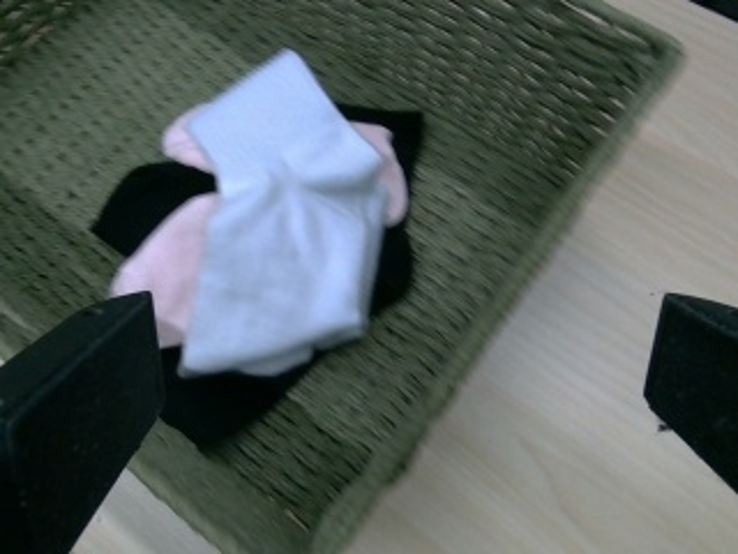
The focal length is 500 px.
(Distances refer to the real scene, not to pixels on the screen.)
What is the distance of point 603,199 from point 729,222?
78 mm

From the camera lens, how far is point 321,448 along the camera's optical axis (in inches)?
10.49

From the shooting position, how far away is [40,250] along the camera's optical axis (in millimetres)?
306

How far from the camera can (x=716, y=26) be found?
0.366 m

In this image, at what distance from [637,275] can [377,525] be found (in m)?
0.208

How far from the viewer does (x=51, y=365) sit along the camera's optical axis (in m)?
0.063

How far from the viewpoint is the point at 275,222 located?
247 millimetres

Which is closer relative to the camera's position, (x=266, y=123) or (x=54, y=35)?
(x=266, y=123)

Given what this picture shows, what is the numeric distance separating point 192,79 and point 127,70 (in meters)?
0.049

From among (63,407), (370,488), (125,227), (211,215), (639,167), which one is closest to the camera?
(63,407)

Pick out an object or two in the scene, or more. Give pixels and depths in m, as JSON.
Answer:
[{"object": "basket wall", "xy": [448, 382], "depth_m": 0.165}, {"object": "black sock", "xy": [137, 201], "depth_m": 0.307}, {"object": "white sock", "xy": [287, 227], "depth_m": 0.249}, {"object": "pink sock", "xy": [148, 271], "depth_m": 0.263}]

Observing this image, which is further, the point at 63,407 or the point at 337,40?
the point at 337,40

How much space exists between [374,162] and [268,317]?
0.099m

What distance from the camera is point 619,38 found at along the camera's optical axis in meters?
0.220

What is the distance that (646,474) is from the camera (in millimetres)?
265

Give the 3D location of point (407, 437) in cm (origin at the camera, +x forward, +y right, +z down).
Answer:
(16.2, 1.2, 5.2)

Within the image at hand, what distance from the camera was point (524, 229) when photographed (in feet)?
1.006

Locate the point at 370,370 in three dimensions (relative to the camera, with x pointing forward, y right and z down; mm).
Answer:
(280, 0, 52)
